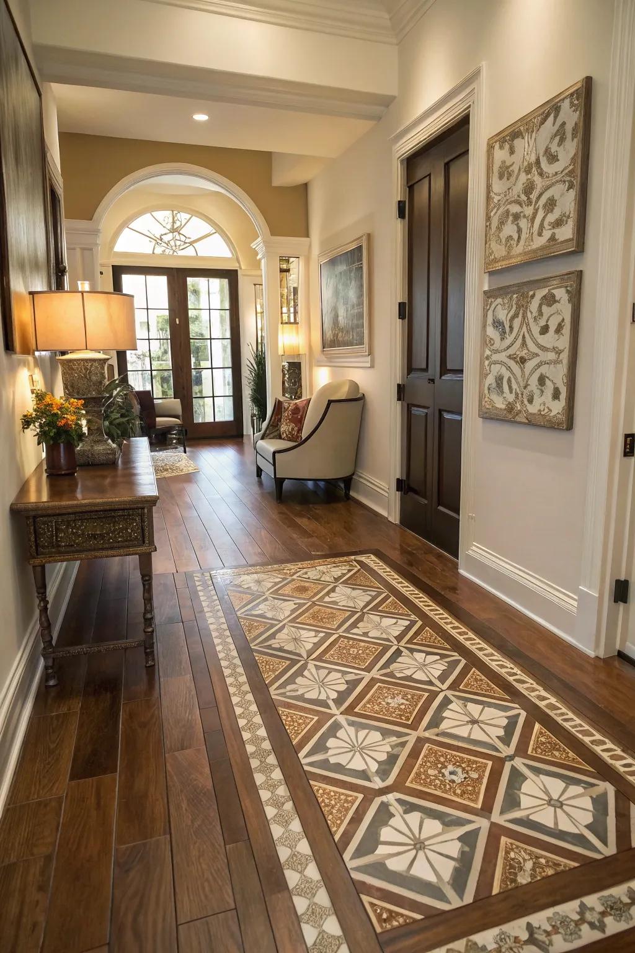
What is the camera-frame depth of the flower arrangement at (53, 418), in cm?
242.6
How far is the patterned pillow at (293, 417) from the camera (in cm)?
530.1
